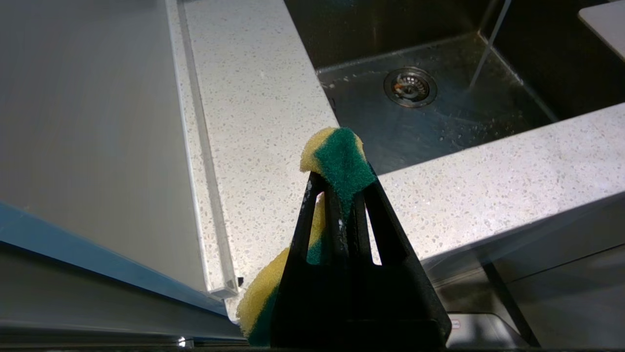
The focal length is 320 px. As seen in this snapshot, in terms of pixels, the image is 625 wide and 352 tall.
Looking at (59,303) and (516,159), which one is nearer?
(59,303)

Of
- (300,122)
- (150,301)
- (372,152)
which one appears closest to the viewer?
(150,301)

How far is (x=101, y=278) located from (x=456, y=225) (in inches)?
11.34

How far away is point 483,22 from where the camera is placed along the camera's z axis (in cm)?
73.3

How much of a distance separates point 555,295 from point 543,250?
120 mm

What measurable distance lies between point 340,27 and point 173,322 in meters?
0.600

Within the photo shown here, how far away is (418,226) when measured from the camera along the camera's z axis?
1.004 ft

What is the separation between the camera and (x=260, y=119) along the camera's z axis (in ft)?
1.291

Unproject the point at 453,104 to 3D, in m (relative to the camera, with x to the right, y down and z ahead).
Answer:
(0.295, -0.160, 0.660)

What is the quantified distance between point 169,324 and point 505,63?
81.9cm

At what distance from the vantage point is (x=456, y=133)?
0.623 meters

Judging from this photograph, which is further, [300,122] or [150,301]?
[300,122]

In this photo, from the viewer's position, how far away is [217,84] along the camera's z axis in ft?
1.398

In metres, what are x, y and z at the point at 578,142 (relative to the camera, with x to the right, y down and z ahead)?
(0.302, -0.044, 0.356)

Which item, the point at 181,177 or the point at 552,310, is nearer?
the point at 181,177

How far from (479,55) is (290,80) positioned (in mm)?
541

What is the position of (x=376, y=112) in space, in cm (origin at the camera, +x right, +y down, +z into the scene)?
(13.0, -14.0, 64.4)

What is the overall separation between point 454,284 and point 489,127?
25.01 inches

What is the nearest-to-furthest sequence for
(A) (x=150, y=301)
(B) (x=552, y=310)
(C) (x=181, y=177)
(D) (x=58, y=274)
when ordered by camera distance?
1. (D) (x=58, y=274)
2. (A) (x=150, y=301)
3. (C) (x=181, y=177)
4. (B) (x=552, y=310)

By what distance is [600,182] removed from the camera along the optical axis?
33.3 cm

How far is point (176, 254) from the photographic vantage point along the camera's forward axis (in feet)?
0.735

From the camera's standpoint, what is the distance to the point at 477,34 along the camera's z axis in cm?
75.2

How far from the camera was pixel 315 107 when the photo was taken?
0.400 meters
